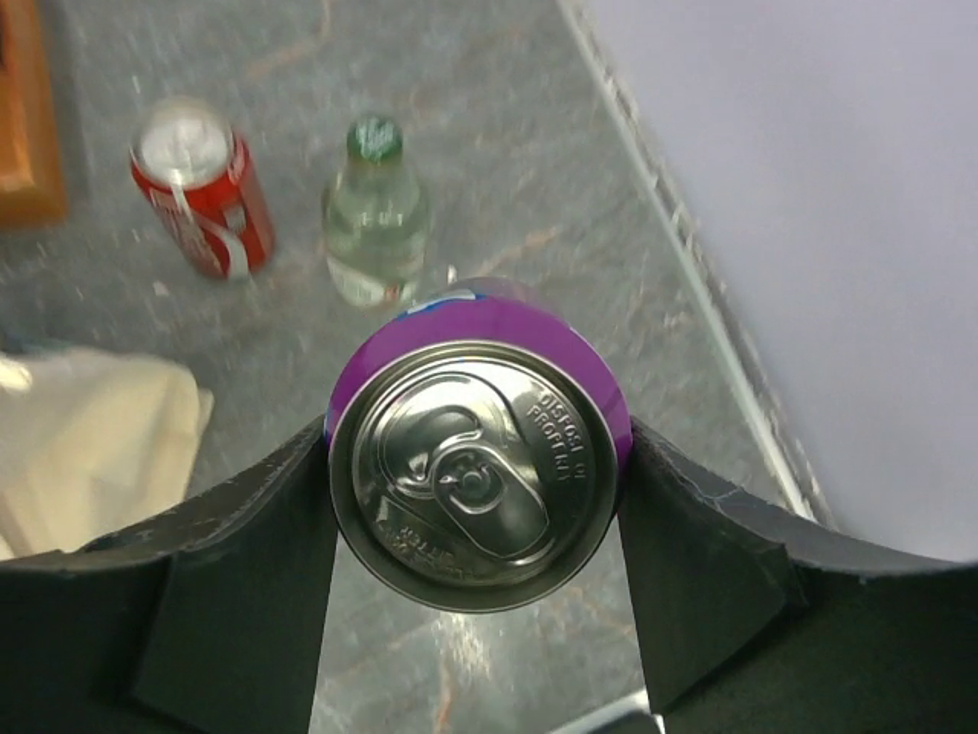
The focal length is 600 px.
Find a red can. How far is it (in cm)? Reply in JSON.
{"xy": [191, 161], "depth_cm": 32.8}
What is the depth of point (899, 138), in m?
0.35
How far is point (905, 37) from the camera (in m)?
0.33
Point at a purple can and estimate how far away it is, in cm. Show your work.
Location: (480, 427)
Opposite edges: (364, 563), (585, 341)
Size in the image = sqrt((585 - 364)^2 + (563 - 341)^2) = 313 px
Physical size ≈ 6.3 cm
Distance from the camera = focal length * physical size / size in the image = 600 * 6.3 / 313 = 12.1 cm
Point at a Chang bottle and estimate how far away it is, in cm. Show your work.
Location: (375, 207)
Opposite edges: (323, 214), (428, 208)
Size in the image = sqrt((428 - 323)^2 + (214 - 208)^2) = 105 px
Physical size ≈ 5.9 cm
Distance from the camera = focal length * physical size / size in the image = 600 * 5.9 / 105 = 33.7 cm
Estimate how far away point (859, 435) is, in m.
0.45
